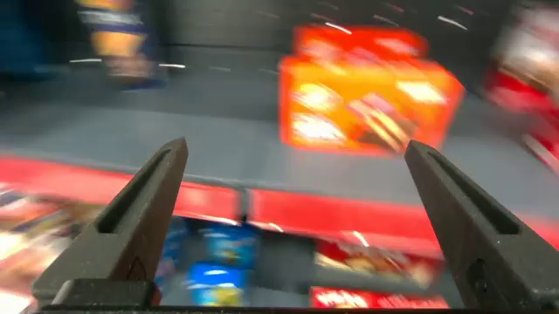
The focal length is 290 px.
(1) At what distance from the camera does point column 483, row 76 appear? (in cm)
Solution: The estimated depth of point column 483, row 76 from the camera is 50.0 cm.
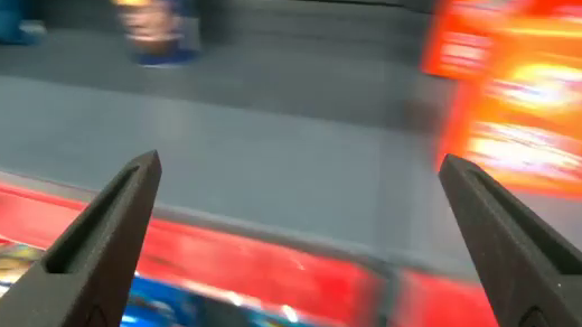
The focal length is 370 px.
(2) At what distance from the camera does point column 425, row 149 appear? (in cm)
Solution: The estimated depth of point column 425, row 149 from the camera is 27.2 cm.
